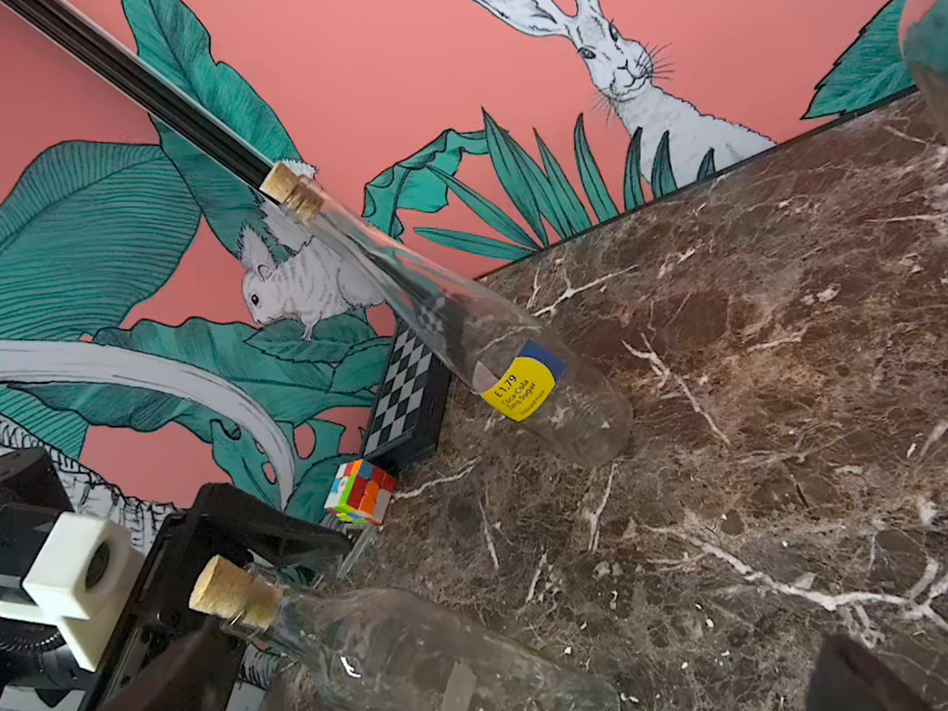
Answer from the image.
(1) To center the gripper on the yellow label, go left or right?
Solution: right
(2) How far in front of the end effector tip, along its axis, is the yellow label?
Solution: 13.0 inches
